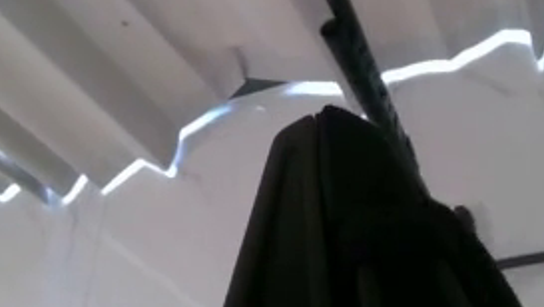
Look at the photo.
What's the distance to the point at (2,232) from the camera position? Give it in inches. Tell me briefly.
Measured from the camera, the point at (2,232) is 66.5 in away.
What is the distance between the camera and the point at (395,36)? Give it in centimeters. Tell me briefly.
The camera sees the point at (395,36) at a depth of 146.4 cm.
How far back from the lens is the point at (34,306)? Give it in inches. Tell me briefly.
From where the picture was taken, the point at (34,306) is about 59.5 in away.
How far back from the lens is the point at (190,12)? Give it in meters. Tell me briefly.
In camera coordinates, the point at (190,12) has a depth of 1.438 m.
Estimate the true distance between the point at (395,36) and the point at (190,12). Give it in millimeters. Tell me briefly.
The distance separating the point at (395,36) and the point at (190,12) is roughly 463 mm.
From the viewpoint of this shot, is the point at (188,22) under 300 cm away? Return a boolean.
True
